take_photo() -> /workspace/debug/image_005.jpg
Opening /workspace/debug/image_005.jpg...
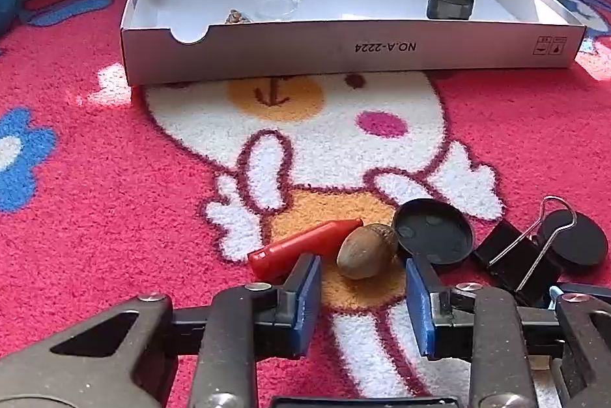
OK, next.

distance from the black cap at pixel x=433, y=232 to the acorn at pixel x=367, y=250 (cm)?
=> 3.4 cm or so.
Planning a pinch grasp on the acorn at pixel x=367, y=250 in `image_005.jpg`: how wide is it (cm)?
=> My estimate is 1.8 cm.
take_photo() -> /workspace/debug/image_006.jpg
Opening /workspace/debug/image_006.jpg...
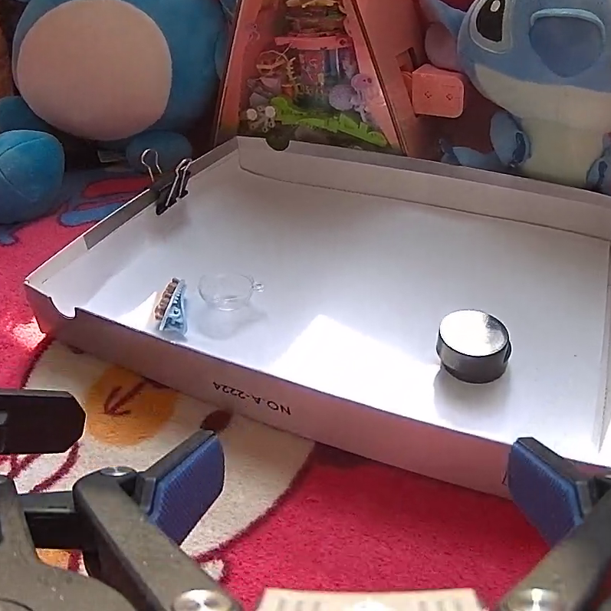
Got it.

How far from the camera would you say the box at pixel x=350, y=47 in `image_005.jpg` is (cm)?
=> Approximately 27.1 cm.
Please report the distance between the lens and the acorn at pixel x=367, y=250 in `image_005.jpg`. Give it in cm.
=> 16.9 cm or so.
